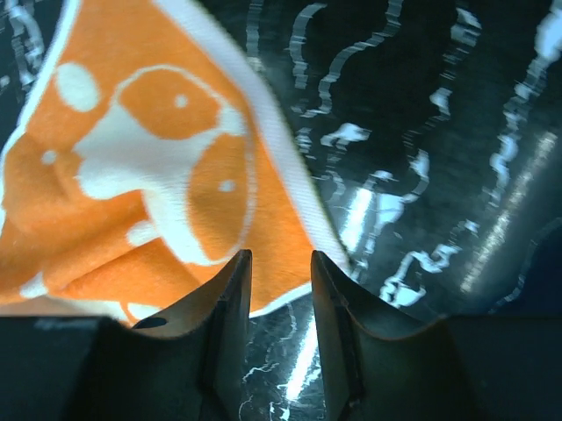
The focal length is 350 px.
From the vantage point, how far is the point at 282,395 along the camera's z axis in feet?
0.950

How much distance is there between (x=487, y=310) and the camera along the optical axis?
0.679 ft

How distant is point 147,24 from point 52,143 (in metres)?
0.115

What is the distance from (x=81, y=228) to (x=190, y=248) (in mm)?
101

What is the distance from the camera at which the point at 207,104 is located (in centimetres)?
19.6

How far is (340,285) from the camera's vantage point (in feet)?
0.334

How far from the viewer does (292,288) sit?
0.737 feet

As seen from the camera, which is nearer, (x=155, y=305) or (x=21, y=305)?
(x=155, y=305)

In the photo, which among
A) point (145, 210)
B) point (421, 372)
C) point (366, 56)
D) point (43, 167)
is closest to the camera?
point (421, 372)

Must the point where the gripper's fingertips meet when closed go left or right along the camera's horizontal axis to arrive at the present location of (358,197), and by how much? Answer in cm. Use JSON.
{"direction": "right", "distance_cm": 4.5}

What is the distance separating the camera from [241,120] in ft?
0.635

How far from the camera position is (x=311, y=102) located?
184mm

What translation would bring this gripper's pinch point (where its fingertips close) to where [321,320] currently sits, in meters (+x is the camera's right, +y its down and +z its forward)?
(0.014, 0.014, -0.040)

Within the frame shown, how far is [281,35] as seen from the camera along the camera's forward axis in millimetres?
175

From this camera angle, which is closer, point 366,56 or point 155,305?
point 366,56

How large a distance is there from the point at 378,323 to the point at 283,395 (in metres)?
0.253

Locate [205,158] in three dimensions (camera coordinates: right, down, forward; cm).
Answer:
(-4.5, -3.2, 19.7)

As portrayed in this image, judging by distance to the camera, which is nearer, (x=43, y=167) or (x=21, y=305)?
(x=43, y=167)

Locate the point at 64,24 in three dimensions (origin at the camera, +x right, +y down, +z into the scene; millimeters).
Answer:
(-132, -113, 204)

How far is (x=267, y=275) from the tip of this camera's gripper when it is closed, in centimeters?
7.5

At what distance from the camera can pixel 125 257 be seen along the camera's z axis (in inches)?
9.54

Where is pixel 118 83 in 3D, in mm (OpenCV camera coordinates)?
(-101, -80, 208)

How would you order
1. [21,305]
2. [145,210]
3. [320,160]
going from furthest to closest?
[21,305] → [145,210] → [320,160]

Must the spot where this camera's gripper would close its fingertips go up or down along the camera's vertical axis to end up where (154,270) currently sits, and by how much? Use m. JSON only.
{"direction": "down", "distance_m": 0.020}

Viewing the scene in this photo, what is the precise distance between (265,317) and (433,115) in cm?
17.8

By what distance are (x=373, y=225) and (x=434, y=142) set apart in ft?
0.188

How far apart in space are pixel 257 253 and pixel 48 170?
16.5cm
